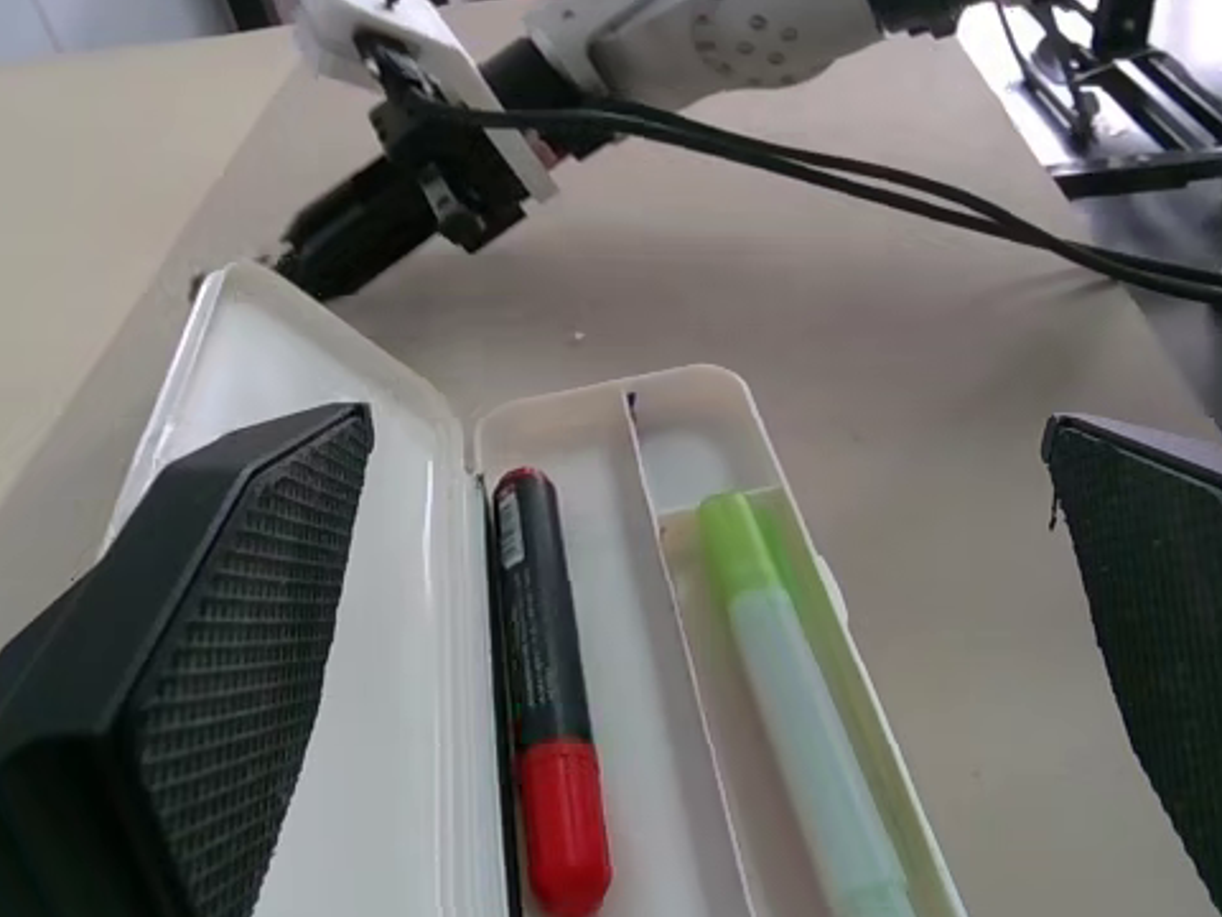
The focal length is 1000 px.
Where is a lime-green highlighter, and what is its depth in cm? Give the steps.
Location: (795, 724)
Edge pixels: (772, 748), (841, 723)
Span in pixels = √((841 − 772)² + (748 − 723)²) = 73 px
Real span ≈ 1.7 cm
Depth = focal length × real span / span in pixels = 1000 × 1.7 / 73 = 23.3 cm
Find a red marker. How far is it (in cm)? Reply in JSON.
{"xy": [551, 724], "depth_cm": 22.9}
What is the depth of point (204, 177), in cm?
53.9
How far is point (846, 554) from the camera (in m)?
0.273
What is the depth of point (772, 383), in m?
0.334
